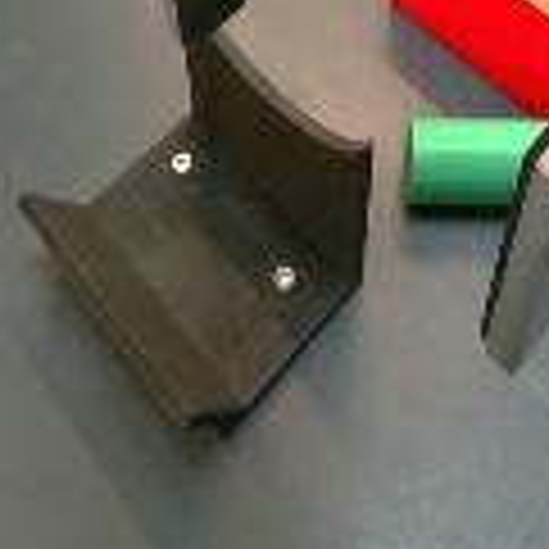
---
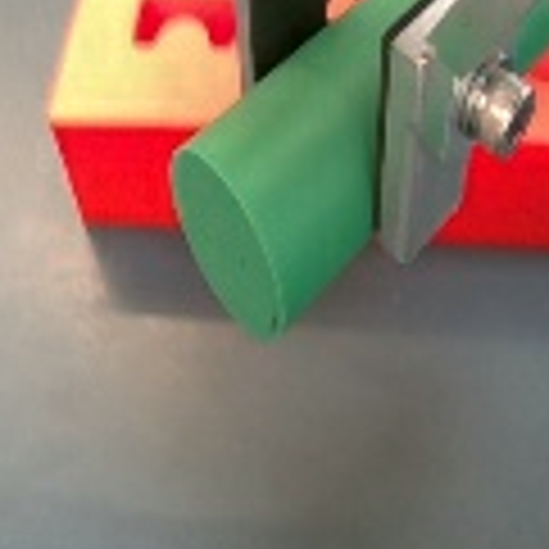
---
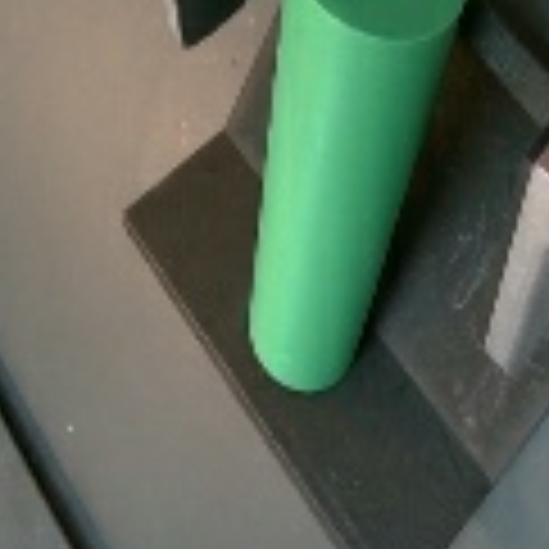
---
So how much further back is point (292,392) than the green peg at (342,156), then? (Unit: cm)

6.5 centimetres

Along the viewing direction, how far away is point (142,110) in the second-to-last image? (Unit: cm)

26.8 centimetres

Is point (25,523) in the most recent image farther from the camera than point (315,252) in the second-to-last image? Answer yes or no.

yes

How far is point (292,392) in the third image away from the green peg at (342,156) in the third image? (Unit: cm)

7.8 centimetres

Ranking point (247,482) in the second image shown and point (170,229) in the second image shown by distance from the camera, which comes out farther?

point (170,229) in the second image shown

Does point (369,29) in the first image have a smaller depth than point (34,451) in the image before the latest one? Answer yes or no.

no

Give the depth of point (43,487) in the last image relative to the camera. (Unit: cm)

31.5 centimetres

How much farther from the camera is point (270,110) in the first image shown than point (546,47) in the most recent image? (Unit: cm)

14.0 centimetres

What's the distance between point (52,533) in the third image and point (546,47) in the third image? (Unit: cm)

23.4 centimetres

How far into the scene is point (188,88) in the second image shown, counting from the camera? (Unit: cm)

27.2 centimetres

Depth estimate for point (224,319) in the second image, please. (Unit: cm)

28.6 centimetres

